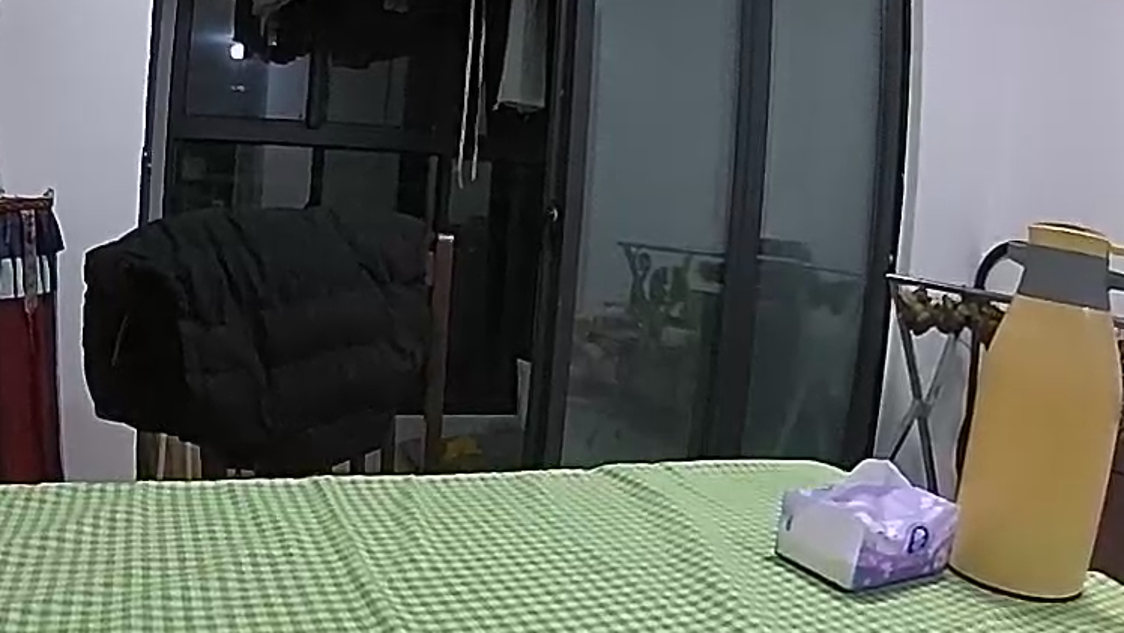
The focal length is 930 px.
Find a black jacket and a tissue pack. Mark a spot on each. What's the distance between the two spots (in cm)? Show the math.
Black jacket: pixel (263, 339), depth ≈ 125.0 cm
Tissue pack: pixel (864, 528), depth ≈ 64.8 cm
Gap in the image plane ≈ 59.8 cm
Depth gap = 125.0 − 64.8 = 60.2 cm
Straight-line distance = √(gap in the image plane² + depth gap²) = √(59.8² + 60.2²) = 84.9 cm
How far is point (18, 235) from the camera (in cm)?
163.2
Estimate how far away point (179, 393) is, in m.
1.217
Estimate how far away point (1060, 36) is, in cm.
235.1
